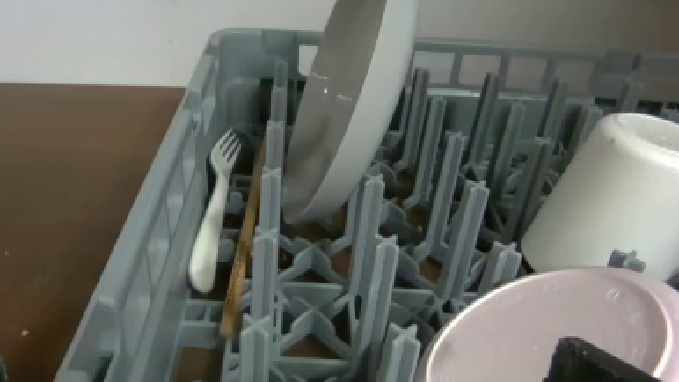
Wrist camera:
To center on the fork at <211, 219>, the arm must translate left.
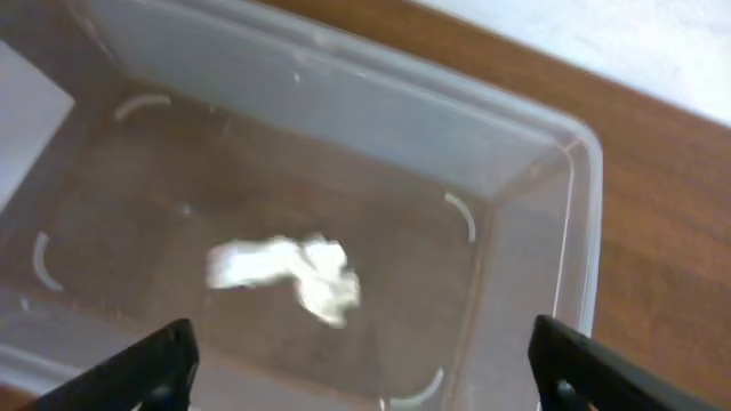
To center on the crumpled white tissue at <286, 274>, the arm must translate left.
